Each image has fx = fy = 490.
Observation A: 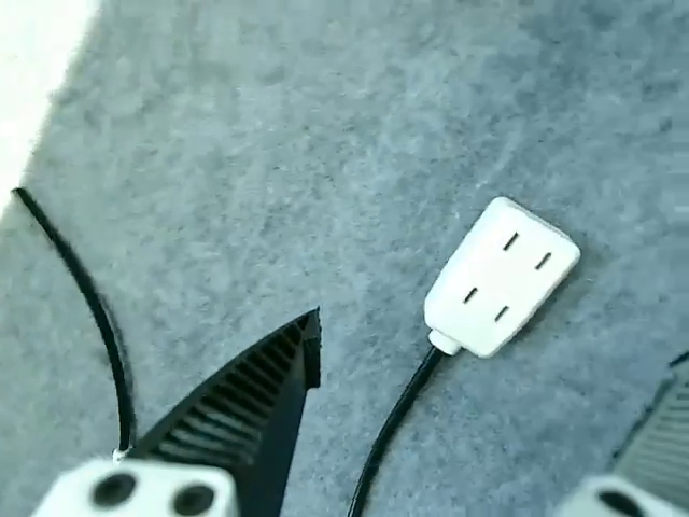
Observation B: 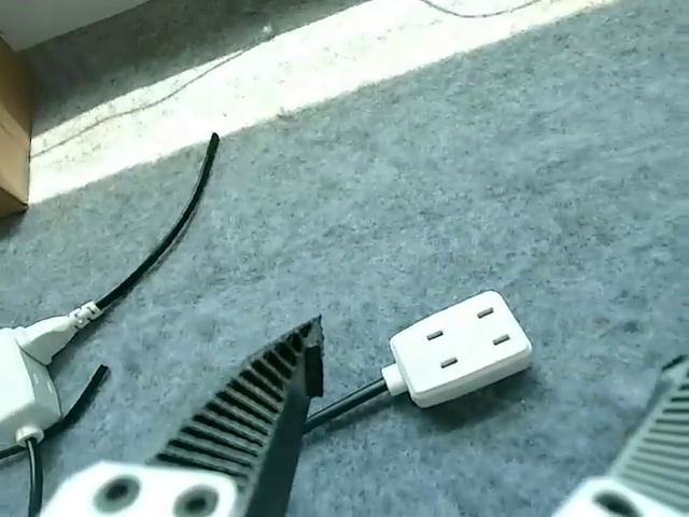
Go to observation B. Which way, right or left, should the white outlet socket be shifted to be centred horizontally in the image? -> left
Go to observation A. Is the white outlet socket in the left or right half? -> right
